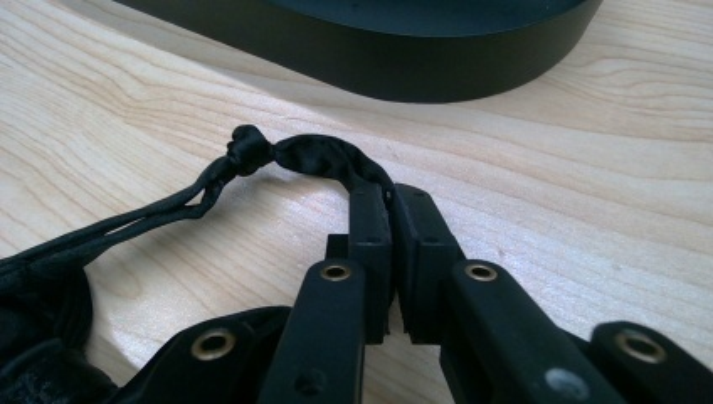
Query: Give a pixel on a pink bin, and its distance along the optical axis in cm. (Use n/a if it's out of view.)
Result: n/a
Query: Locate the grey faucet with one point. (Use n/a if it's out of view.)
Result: n/a
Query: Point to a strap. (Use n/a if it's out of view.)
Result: (320, 155)
